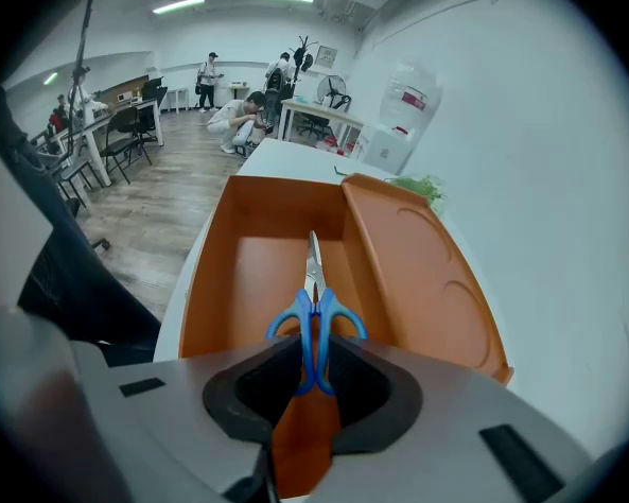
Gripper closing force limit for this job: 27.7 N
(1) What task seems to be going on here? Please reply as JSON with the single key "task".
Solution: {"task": "placing scissors into or taking them out of an open box"}
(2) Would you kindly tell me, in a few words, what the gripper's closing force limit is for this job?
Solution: 27.7 N
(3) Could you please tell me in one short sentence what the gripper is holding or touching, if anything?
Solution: The gripper is holding a pair of scissors with blue handles.
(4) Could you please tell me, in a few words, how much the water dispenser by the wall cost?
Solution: Can't tell from the photo.
(5) If you stretched a string from the spot at pixel column 449, row 315 straight to the spot at pixel column 261, row 330, how long would it be, in m? No need to be exact.
Solution: 0.16
(6) How much distance lies between the spot at pixel column 265, row 145 and the open orange container near column 251, row 285, point to point, in m? No need to be exact.
Solution: 0.37
